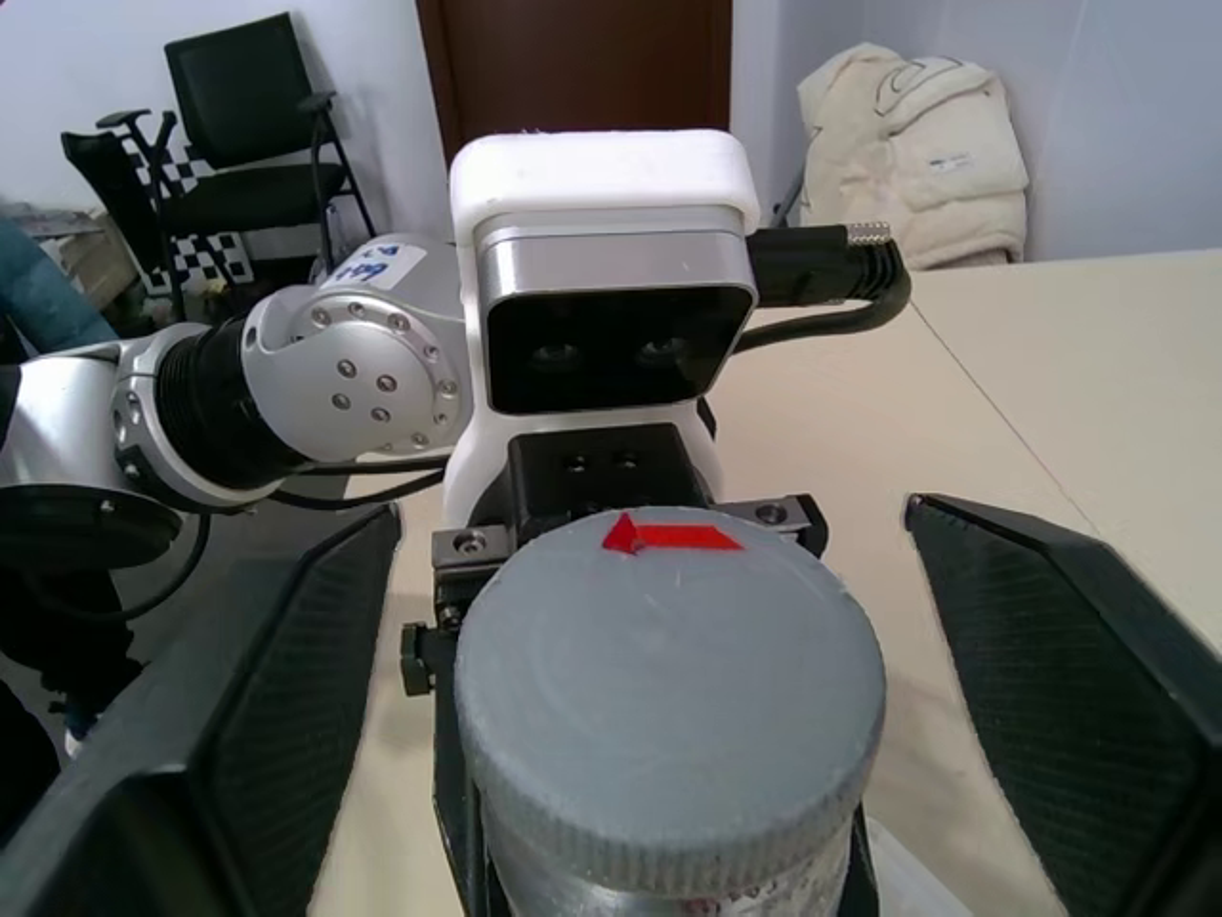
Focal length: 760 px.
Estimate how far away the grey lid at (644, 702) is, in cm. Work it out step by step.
Physical size: about 4.1 cm
Edge pixels: (457, 702), (883, 702)
Size in the image = 883 - 457 = 426 px
Distance = focal length * physical size / size in the image = 760 * 4.1 / 426 = 7.3 cm
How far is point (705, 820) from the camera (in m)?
0.06
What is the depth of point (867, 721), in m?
0.07
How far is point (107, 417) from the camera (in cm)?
24.2
